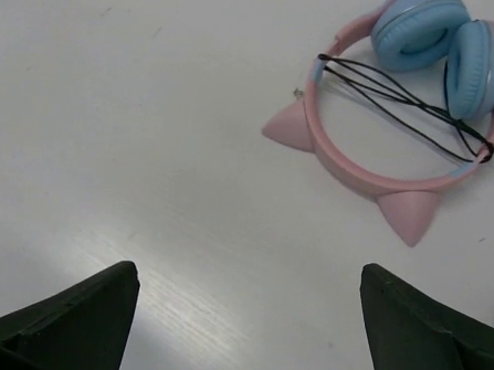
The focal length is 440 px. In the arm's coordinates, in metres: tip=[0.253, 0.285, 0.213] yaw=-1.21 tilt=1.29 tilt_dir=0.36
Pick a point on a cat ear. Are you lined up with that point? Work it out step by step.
Cat ear: pixel (287, 127)
Going straight down, the gripper lands at: (259, 350)
Offset right in the image ~ 0.023 m
Offset up in the image ~ 0.192 m
Image right, in the arm's axes = (cos(yaw), sin(yaw)) = (cos(-1.21), sin(-1.21)) = (0.353, -0.936)
Image up, in the arm's axes = (-sin(yaw), cos(yaw)) = (0.936, 0.353)
Move = offset right * image right + offset up * image up = 0.023 * (0.353, -0.936) + 0.192 * (0.936, 0.353) = (0.188, 0.046) m
New position = tip + move = (0.253, 0.285) + (0.188, 0.046) = (0.441, 0.331) m
Distance to move = sqrt(0.188**2 + 0.046**2) = 0.194 m
Lined up (within 0.02 m)? 0.194 >= 0.02, so no
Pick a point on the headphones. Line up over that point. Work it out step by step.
Headphones: pixel (422, 27)
Going straight down, the gripper lands at: (259, 350)
Offset right in the image ~ 0.141 m
Offset up in the image ~ 0.262 m
Image right, in the arm's axes = (cos(yaw), sin(yaw)) = (cos(-1.21), sin(-1.21)) = (0.353, -0.936)
Image up, in the arm's axes = (-sin(yaw), cos(yaw)) = (0.936, 0.353)
Move = offset right * image right + offset up * image up = 0.141 * (0.353, -0.936) + 0.262 * (0.936, 0.353) = (0.295, -0.039) m
New position = tip + move = (0.253, 0.285) + (0.295, -0.039) = (0.548, 0.246) m
Distance to move = sqrt(0.295**2 + (-0.039)**2) = 0.298 m
Lined up to begin with (within 0.02 m)? 0.298 >= 0.02, so no
